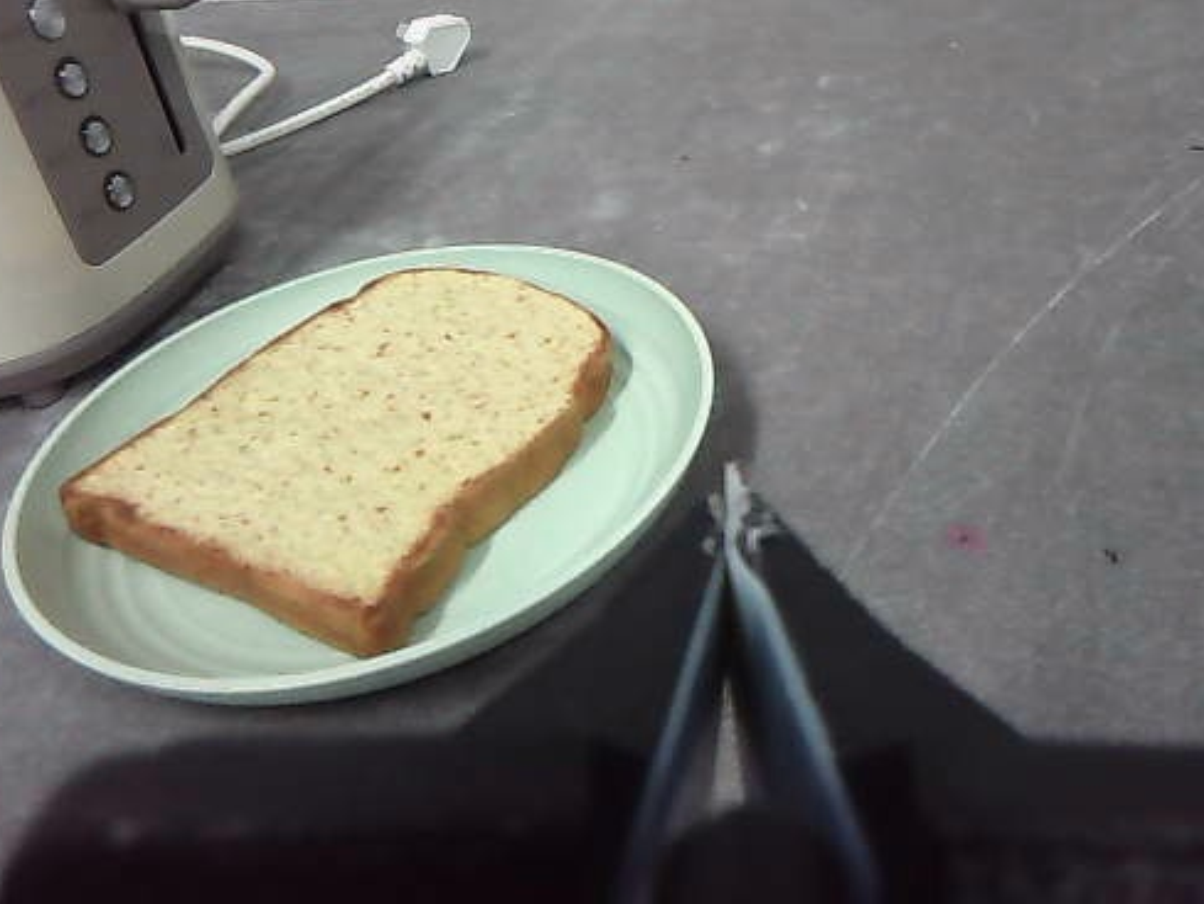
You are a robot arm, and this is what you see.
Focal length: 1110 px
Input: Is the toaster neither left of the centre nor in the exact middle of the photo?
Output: No
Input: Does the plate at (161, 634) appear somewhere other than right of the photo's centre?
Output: Yes
